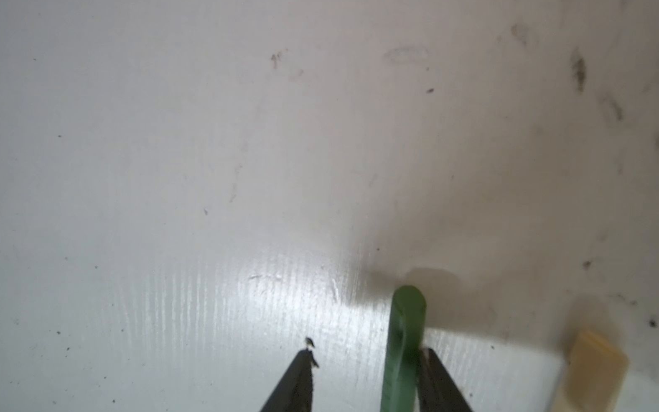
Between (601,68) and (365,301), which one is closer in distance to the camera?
(601,68)

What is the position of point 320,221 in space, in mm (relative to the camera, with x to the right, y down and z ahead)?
(-2, 6, 110)

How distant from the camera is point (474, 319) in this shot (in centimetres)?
9.8

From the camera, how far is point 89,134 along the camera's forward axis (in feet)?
0.460

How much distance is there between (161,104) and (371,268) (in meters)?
0.105

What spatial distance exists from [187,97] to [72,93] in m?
0.060

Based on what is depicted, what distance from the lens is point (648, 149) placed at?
0.229 ft

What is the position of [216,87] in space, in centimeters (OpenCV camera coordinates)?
(-4.2, -4.2, 11.3)

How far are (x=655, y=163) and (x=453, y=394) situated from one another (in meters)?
0.085

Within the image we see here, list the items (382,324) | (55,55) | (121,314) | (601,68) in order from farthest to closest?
(121,314) > (55,55) > (382,324) > (601,68)

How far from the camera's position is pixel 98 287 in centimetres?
16.1

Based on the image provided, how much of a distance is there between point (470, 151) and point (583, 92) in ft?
0.112

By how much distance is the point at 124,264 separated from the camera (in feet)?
0.496

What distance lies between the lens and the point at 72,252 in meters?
0.162

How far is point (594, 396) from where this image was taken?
0.078 m

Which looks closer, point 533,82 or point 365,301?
point 533,82

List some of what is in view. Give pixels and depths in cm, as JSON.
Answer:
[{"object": "tan cap", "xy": [596, 366], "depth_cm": 7.7}]

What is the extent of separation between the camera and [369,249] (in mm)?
106
